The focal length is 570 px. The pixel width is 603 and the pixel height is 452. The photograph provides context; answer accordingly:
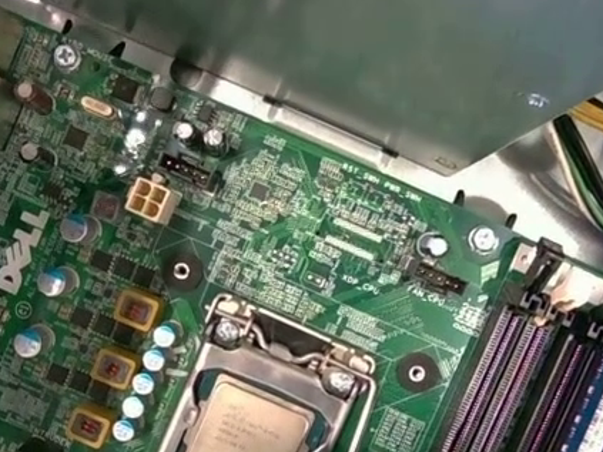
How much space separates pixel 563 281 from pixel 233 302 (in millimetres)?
91

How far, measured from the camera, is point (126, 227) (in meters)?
0.167

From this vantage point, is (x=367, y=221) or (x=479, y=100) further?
(x=367, y=221)

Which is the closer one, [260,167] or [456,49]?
[456,49]

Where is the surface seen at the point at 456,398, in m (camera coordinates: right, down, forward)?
(0.046, 0.051, 0.162)

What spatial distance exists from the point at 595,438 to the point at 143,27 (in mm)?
167

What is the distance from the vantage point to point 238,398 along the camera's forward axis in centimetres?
15.7

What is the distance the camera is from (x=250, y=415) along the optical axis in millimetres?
157

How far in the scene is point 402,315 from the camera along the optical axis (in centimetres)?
16.5

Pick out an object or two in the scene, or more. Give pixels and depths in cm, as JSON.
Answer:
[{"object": "green motherboard", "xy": [270, 200], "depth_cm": 16.8}, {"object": "cpu", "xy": [243, 445], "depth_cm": 15.7}]

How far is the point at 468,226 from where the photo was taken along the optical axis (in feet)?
0.549

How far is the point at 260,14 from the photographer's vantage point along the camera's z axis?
11.9cm

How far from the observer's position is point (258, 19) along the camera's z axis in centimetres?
12.2

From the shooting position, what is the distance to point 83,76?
0.170 meters

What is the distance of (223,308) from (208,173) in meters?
0.039

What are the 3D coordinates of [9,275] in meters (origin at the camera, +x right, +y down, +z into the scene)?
(-0.087, 0.015, 0.166)

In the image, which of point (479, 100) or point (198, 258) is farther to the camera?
point (198, 258)

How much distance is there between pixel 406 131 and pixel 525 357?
74mm
